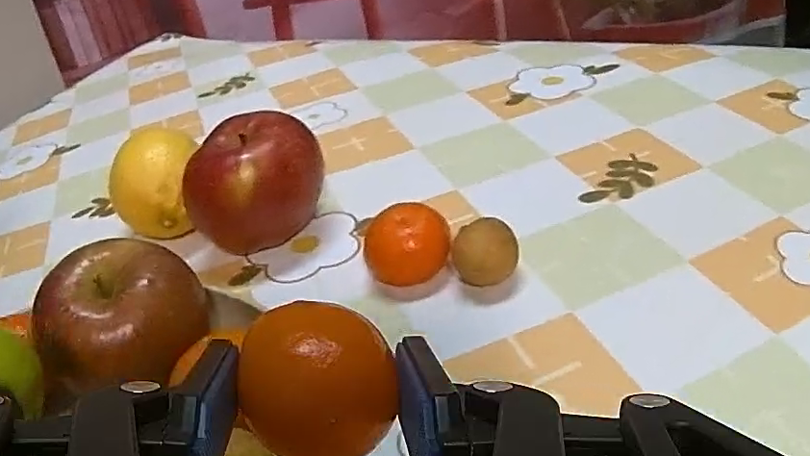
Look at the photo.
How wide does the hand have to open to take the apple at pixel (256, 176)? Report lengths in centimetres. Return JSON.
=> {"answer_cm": 6.9}
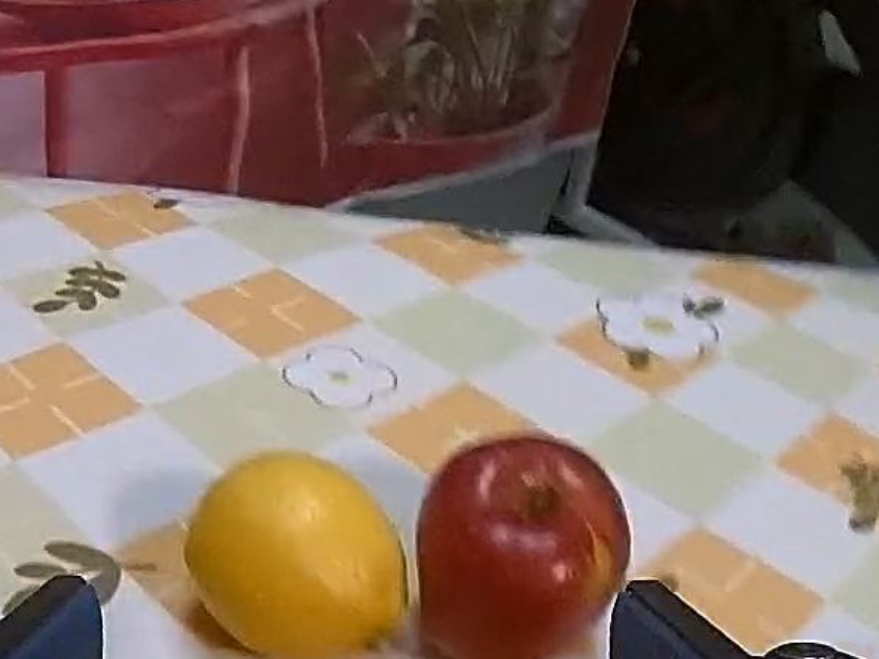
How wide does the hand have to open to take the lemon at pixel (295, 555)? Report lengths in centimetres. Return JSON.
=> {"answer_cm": 5.4}
